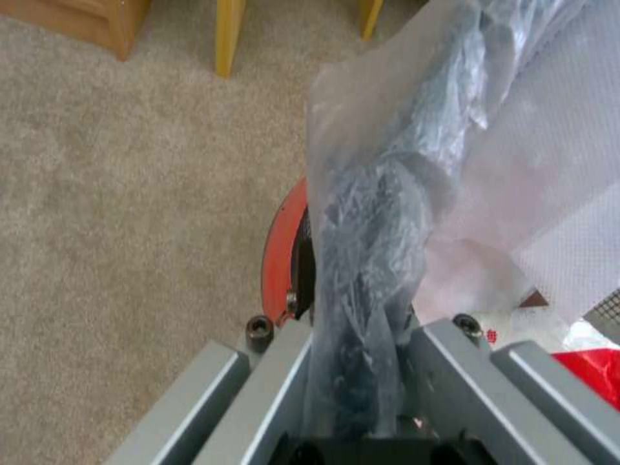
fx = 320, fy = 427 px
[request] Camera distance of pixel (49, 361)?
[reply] The camera is 35.2 cm from pixel (49, 361).
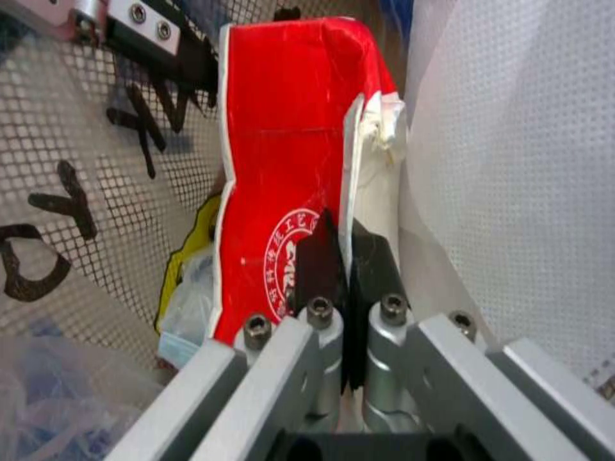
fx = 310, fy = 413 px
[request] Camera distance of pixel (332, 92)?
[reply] The camera is 13.3 cm from pixel (332, 92).
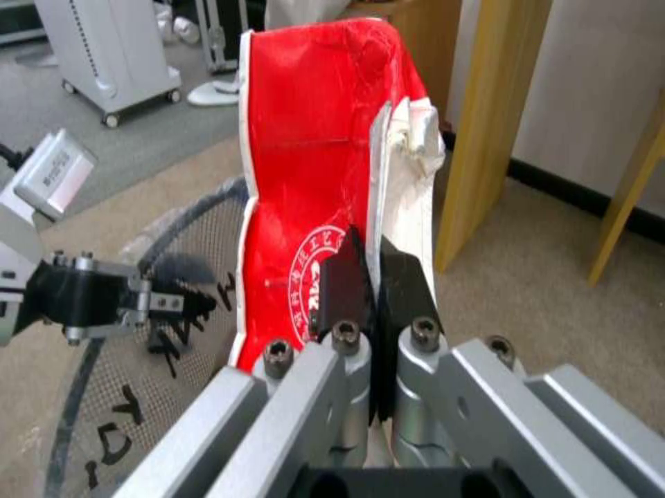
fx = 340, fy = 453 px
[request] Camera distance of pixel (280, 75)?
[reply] The camera is 14.4 cm from pixel (280, 75).
